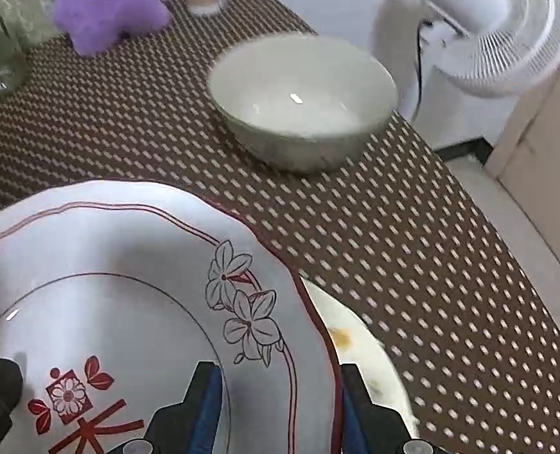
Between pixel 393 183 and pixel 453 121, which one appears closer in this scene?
pixel 393 183

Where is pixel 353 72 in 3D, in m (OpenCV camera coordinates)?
(0.055, -0.117, 0.278)

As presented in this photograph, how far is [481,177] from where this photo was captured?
125.9 cm

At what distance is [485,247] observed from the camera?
26.1cm

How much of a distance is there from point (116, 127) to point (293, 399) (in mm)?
298

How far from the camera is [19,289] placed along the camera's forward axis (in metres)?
0.14

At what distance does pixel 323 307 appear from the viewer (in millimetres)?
189

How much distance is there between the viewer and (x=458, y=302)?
237mm

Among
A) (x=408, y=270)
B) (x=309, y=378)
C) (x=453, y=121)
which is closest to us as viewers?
(x=309, y=378)

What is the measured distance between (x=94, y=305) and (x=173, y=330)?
0.04m

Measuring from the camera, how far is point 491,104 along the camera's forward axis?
3.588 ft

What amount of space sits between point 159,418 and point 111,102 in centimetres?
33.8

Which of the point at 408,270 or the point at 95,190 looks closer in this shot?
the point at 95,190

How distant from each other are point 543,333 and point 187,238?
24.1 cm

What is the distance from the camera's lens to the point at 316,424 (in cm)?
9.8

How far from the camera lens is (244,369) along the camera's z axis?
121mm

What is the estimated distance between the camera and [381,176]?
296 millimetres

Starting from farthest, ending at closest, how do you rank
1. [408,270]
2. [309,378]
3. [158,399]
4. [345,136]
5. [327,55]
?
[327,55]
[408,270]
[345,136]
[158,399]
[309,378]

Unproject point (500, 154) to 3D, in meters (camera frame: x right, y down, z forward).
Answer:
(0.743, -0.263, 1.182)

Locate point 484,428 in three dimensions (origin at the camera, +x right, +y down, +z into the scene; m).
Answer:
(0.124, 0.117, 0.192)

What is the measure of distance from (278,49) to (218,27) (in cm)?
18.9

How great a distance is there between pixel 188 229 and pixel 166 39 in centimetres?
36.6

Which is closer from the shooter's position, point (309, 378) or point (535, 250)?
point (309, 378)
